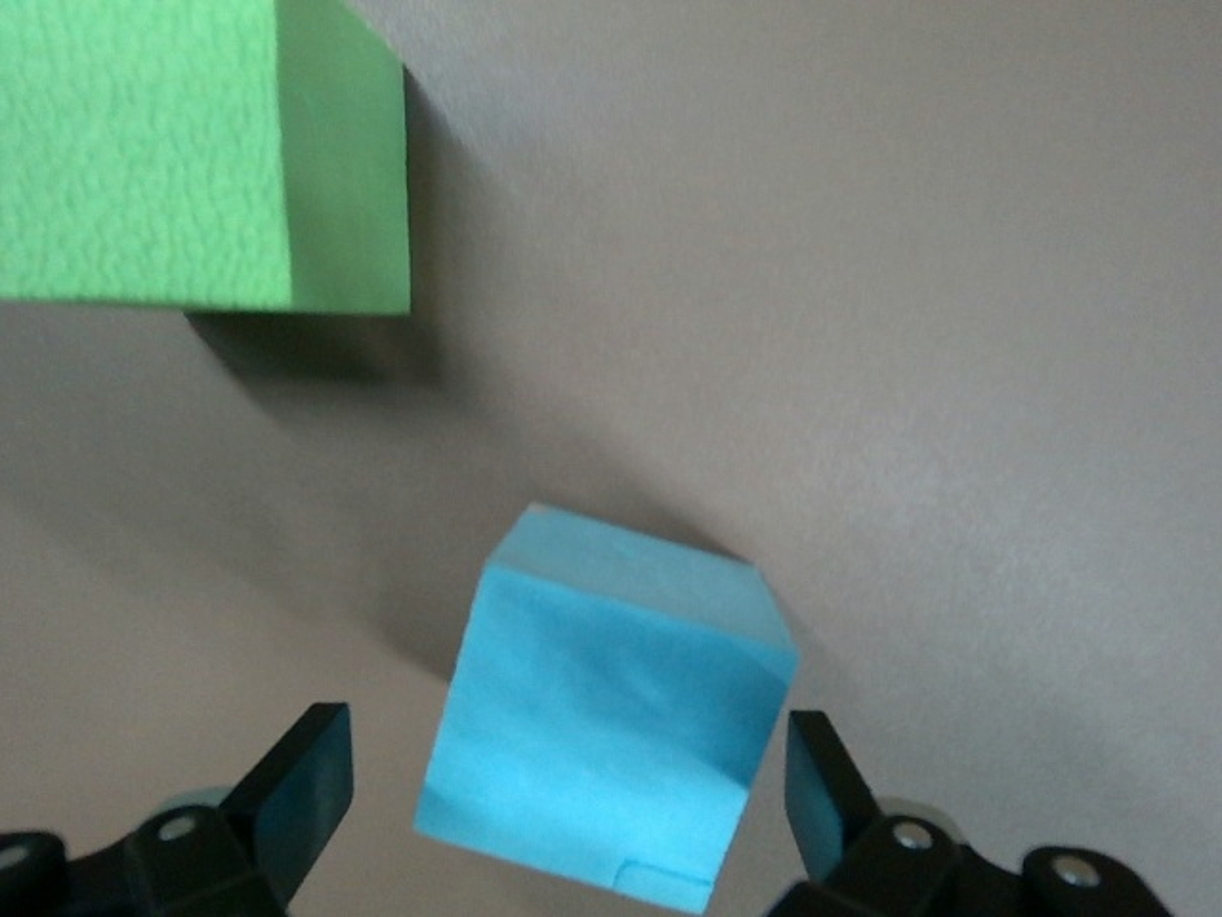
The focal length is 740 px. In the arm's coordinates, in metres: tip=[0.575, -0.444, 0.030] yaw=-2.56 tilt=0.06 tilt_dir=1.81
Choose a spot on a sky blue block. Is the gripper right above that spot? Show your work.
Sky blue block: pixel (611, 738)
Going straight down, the gripper lands at: (570, 746)
Gap right in the image ≈ 0.010 m
Gap up in the image ≈ 0.015 m
Image right, in the arm's axes = (cos(yaw), sin(yaw)) = (cos(-2.56), sin(-2.56)) = (-0.836, -0.549)
Image up, in the arm's axes = (-sin(yaw), cos(yaw)) = (0.549, -0.836)
Move = gap right · image right + gap up · image up = 0.010 · (-0.836, -0.549) + 0.015 · (0.549, -0.836) = (0.000, -0.018) m
Goal = tip + move = (0.575, -0.444) + (0.000, -0.018) = (0.575, -0.462) m
Length of the move = √(0.000² + (-0.018)²) = 0.018 m
Lined up (within 0.02 m)? 0.018 < 0.02, so yes
